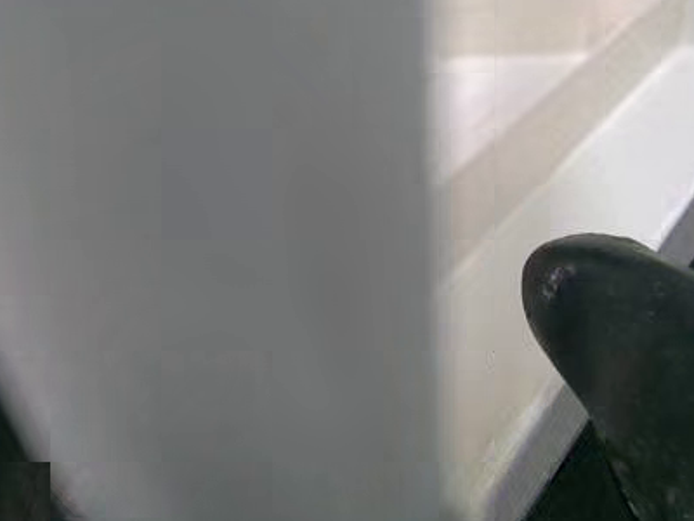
**Question:** Depth estimate for the surface at (620, 367), please.
**Answer:** ~81 millimetres

**Question:** For this image, determine the depth of the surface at (606, 244).
**Answer:** ~89 millimetres

**Question:** From this vantage point, how far off is the surface at (641, 501)?
**Answer:** ~78 millimetres

**Question:** does the surface at (670, 431) exceed 100 millimetres in distance from the camera
(yes/no)
**Answer:** No

